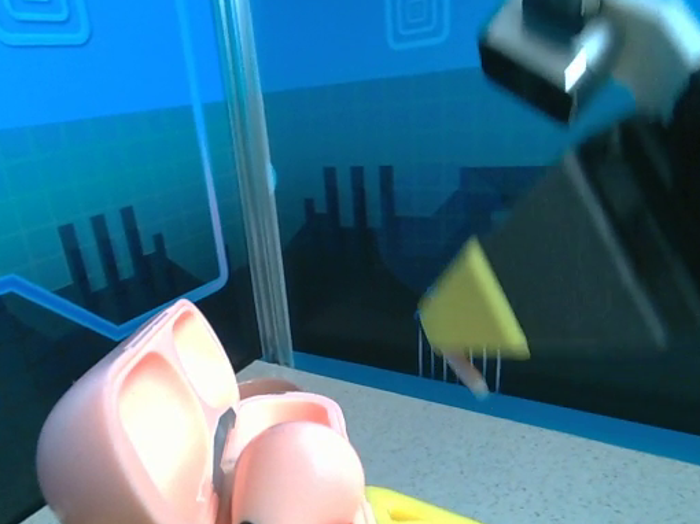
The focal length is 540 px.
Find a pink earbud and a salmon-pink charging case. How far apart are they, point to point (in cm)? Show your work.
Pink earbud: pixel (298, 478), depth ≈ 5.7 cm
Salmon-pink charging case: pixel (126, 439), depth ≈ 4.9 cm
Difference in the image plane ≈ 1.7 cm
Depth difference = 5.7 − 4.9 = 0.8 cm
Straight-line distance = √(difference in the image plane² + depth difference²) = √(1.7² + 0.8²) = 1.9 cm
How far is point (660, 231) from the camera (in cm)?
14.4
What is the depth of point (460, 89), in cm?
60.9
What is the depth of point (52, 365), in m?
0.605
